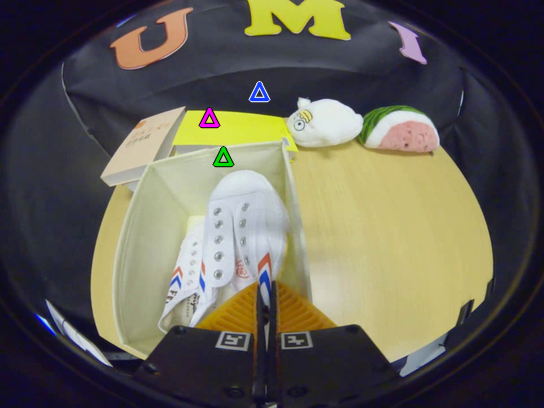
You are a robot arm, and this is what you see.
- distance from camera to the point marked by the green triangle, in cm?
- about 21.1 cm
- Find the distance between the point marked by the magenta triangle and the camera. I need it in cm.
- about 37.6 cm
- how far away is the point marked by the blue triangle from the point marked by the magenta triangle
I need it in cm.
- about 26.1 cm
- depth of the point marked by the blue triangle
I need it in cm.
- about 50.6 cm
